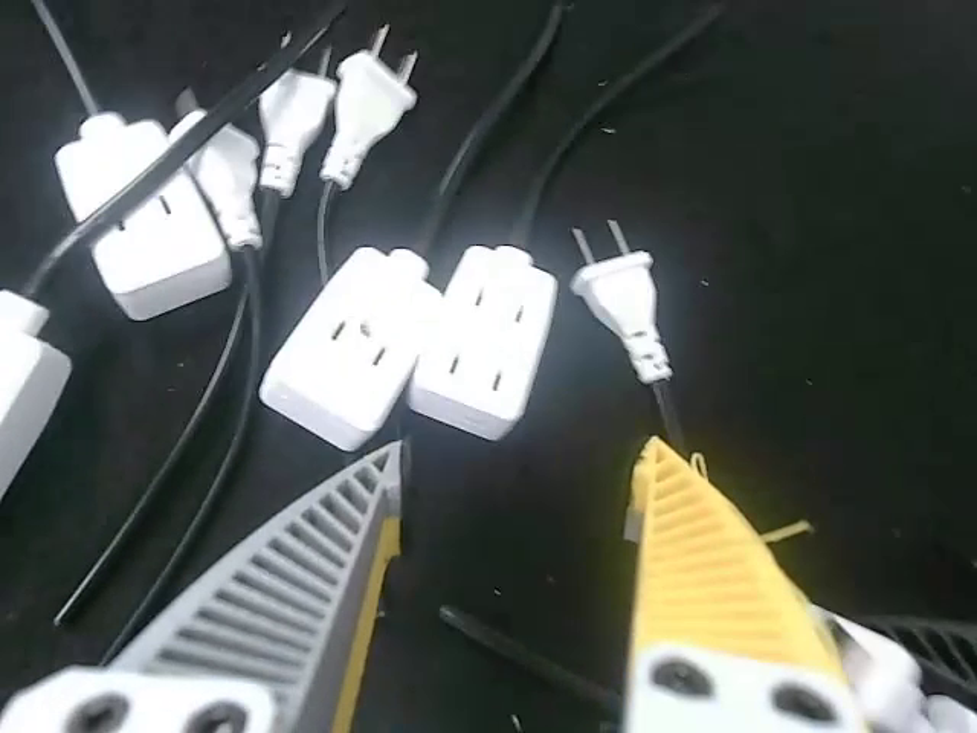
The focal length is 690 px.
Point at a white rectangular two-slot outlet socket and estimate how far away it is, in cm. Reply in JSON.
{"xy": [341, 370], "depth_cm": 17.0}
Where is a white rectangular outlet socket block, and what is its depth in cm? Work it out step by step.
Location: (480, 359)
Opposite edges: (438, 320), (540, 358)
Span in the image = √((540 − 438)² + (358 − 320)²) = 109 px
Physical span ≈ 2.9 cm
Distance = focal length × physical span ÷ span in the image = 690 × 2.9 ÷ 109 = 18.4 cm
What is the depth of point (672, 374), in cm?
21.2
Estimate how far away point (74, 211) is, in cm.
18.3
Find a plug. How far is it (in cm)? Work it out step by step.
Location: (374, 98)
Opposite edges: (339, 90), (390, 130)
Span in the image = √((390 − 339)² + (130 − 90)²) = 65 px
Physical span ≈ 2.0 cm
Distance = focal length × physical span ÷ span in the image = 690 × 2.0 ÷ 65 = 21.2 cm
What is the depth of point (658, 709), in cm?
7.1
